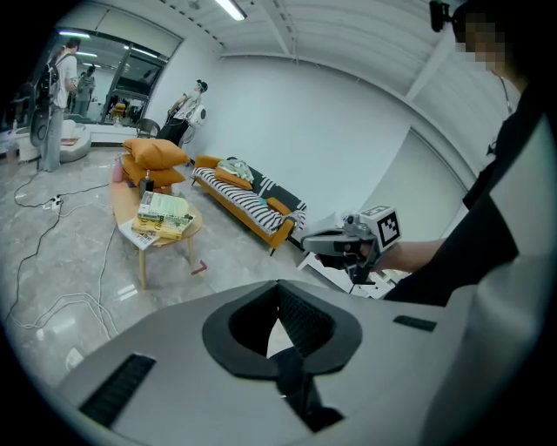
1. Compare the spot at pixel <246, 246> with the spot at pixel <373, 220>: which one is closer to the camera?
the spot at pixel <373, 220>
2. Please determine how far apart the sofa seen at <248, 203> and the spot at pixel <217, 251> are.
approximately 2.2 ft
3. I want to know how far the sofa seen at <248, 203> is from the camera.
approximately 5.1 ft
